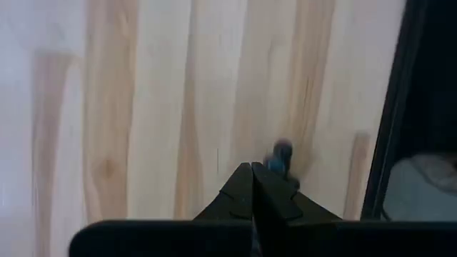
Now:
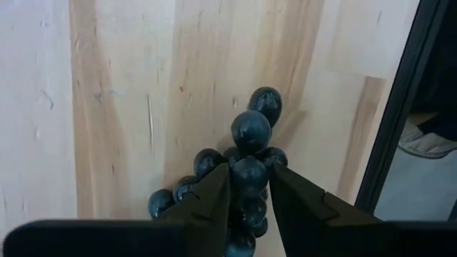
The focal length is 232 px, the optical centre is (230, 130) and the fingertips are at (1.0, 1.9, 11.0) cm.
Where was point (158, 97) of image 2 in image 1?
[223, 147]
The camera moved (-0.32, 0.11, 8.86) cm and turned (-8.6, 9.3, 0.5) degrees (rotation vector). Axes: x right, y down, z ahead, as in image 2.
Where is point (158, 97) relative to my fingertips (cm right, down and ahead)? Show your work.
In image 1: (223, 147)
Lens distortion: small
Corrected for the turn = (223, 147) rotated by (8.6, -9.3, -0.5) degrees = (185, 112)
Disparity in x = 185 − 158 = 27 px
Pixels from centre = 185 − 230 = -45 px
Depth = (focal length × move right − pixels from centre × move ahead) ÷ disparity = (232 × (-0.32) − (-45) × 8.86) ÷ 27 = (-74.24 − (-398.7)) ÷ 27 = 324.46 ÷ 27 = 12.0 cm
Right of the camera = (x − centre x) × depth ÷ focal length = (158 − 230) × 12.0 ÷ 232 = -3.7 cm
Down from the camera = (y − centre y) × depth ÷ focal length = (97 − 130) × 12.0 ÷ 232 = -1.7 cm
From the fingertips = (right, down, depth) − fingertips = (-3.7, -1.7, 12.0) − (1.0, 1.9, 11.0) = (-4.7, -3.6, 1.0) cm
Between the fingers? no
